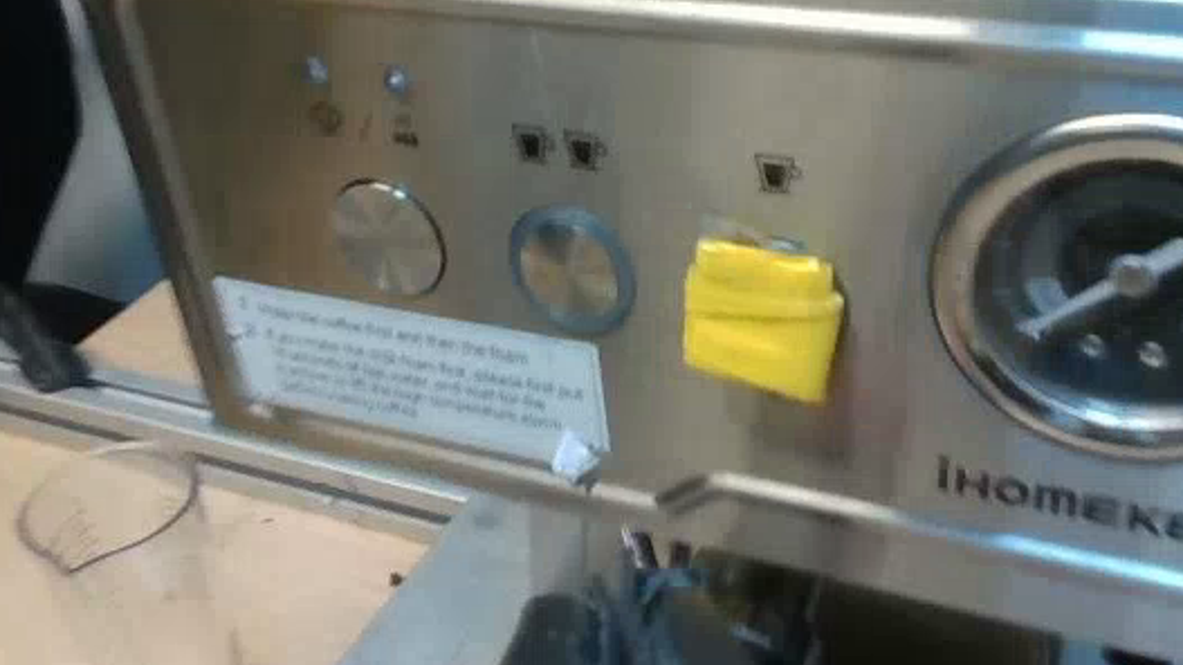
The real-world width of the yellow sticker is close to 2.2cm.
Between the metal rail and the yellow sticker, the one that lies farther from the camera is the metal rail.
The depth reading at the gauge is 16.7cm.
